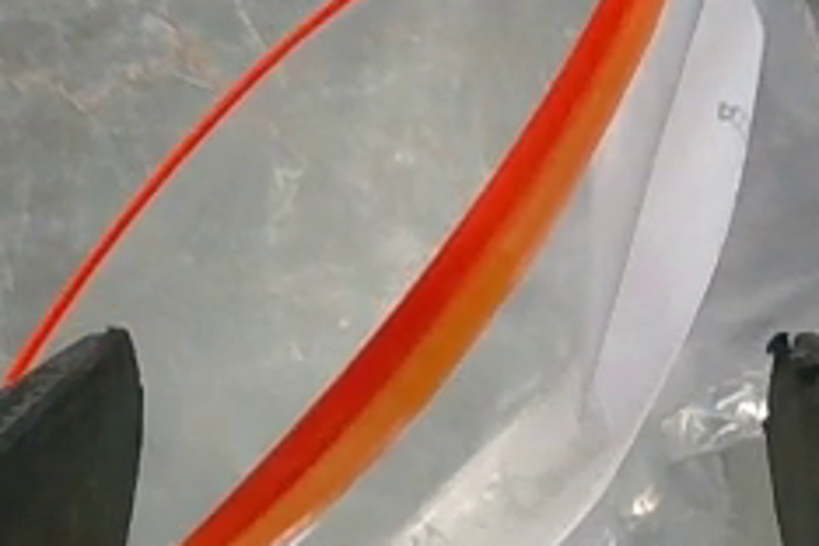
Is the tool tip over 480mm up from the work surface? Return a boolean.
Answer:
False.
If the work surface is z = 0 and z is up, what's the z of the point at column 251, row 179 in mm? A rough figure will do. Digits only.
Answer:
0
